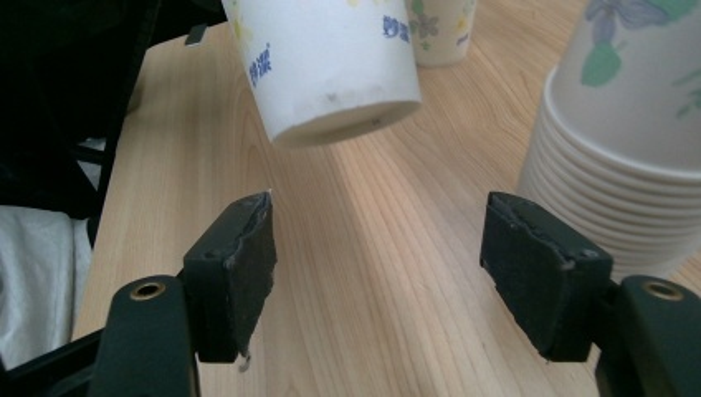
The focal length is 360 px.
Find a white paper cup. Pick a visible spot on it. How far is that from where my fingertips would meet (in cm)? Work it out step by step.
Where the fingertips would meet: pixel (378, 219), depth ~ 11.2 cm
White paper cup: pixel (328, 53), depth ~ 9.7 cm
Forward = object depth - fingertip depth = 9.7 - 11.2 = -1.5 cm
Right of the fingertips ~ -1.5 cm
Down from the fingertips ~ -4.6 cm
Straight-line distance = sqrt(forward**2 + right**2 + down**2) = sqrt((-1.5)**2 + (-1.5)**2 + (-4.6)**2) = 5.1 cm
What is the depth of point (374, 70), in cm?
9.9
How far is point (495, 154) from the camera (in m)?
0.240
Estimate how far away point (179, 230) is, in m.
0.252
